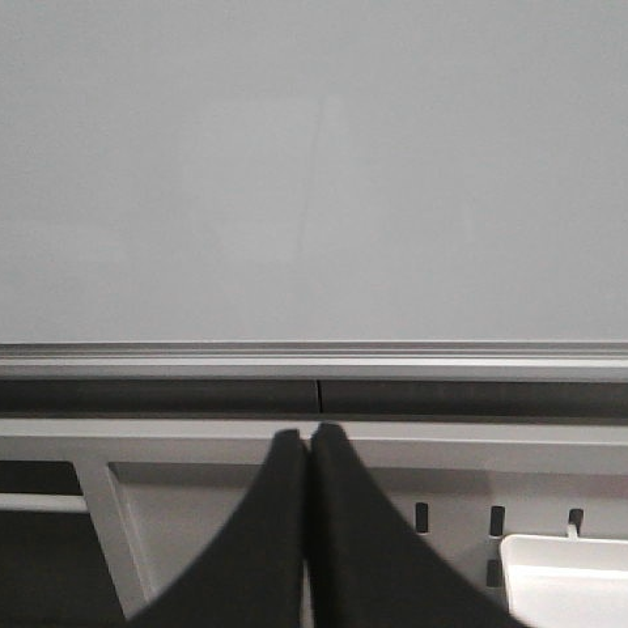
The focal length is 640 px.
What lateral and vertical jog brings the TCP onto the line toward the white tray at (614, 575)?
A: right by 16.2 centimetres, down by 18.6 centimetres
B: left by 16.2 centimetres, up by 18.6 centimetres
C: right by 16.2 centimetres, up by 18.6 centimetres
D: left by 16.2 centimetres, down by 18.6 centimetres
A
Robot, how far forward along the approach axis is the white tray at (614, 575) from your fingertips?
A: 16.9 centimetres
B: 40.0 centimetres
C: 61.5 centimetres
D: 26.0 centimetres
A
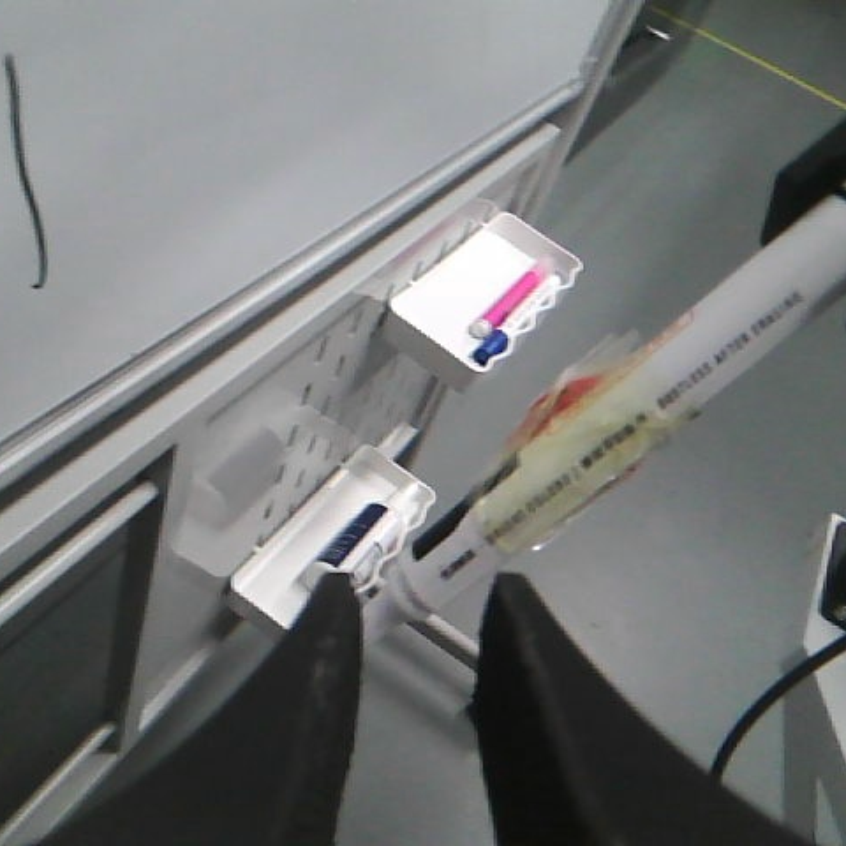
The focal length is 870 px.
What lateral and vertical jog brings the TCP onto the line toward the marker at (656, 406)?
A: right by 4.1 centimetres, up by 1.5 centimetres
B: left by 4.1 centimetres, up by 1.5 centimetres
A
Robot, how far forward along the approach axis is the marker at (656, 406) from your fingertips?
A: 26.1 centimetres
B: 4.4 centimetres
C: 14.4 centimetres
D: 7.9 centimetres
B
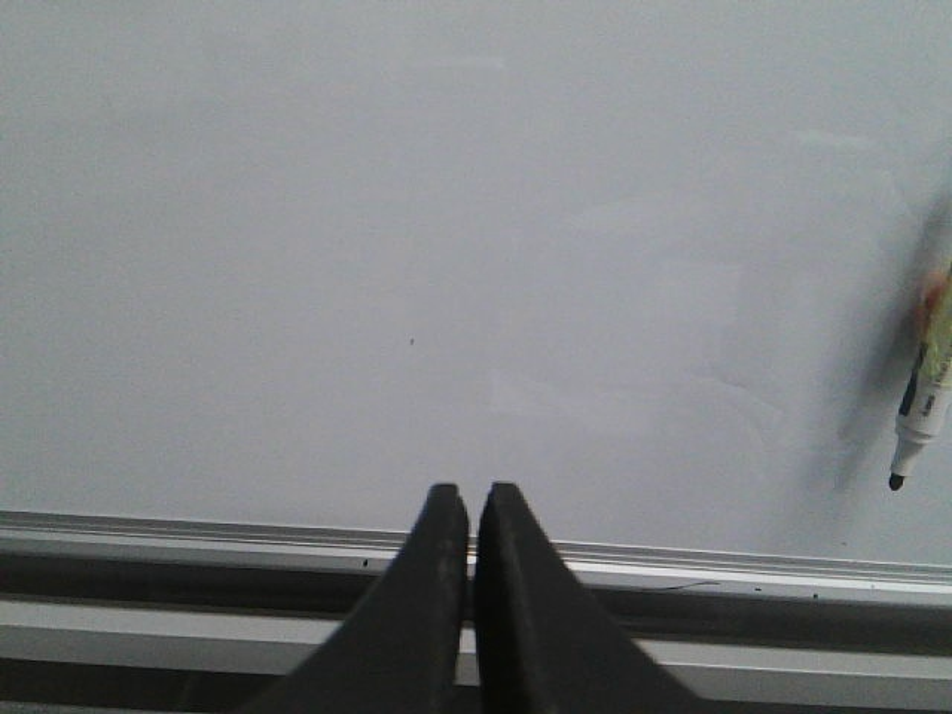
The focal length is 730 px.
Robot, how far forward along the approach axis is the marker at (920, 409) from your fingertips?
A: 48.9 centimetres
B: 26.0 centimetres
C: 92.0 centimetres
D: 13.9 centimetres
D
